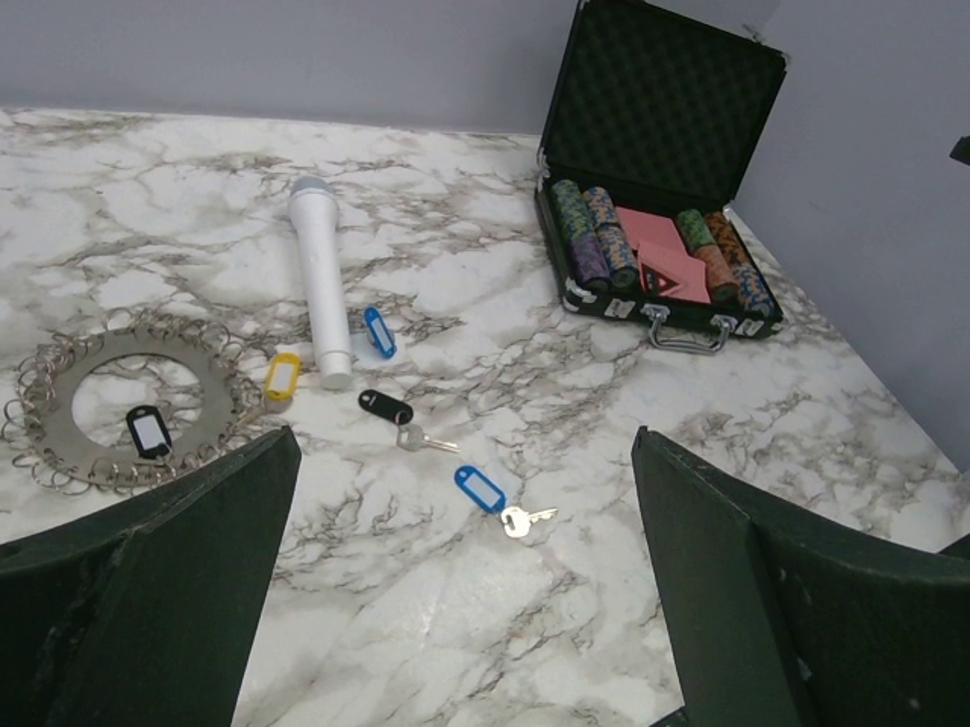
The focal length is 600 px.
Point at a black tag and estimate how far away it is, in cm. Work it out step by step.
Pixel: (375, 402)
Edges: (359, 396), (411, 418)
Size in the image = sqrt((411 - 359)**2 + (418 - 396)**2) = 56 px
Real size ~ 4.7 cm
Depth = focal length * real size / size in the image = 600 * 4.7 / 56 = 50.4 cm
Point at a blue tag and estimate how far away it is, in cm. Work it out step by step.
Pixel: (479, 488)
Edges: (459, 467), (501, 509)
Size in the image = sqrt((501 - 459)**2 + (509 - 467)**2) = 59 px
Real size ~ 4.8 cm
Depth = focal length * real size / size in the image = 600 * 4.8 / 59 = 48.8 cm
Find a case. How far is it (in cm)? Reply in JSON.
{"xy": [664, 97], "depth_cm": 75.1}
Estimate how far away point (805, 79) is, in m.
0.860
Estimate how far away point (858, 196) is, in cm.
82.3
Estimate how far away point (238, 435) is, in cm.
44.8
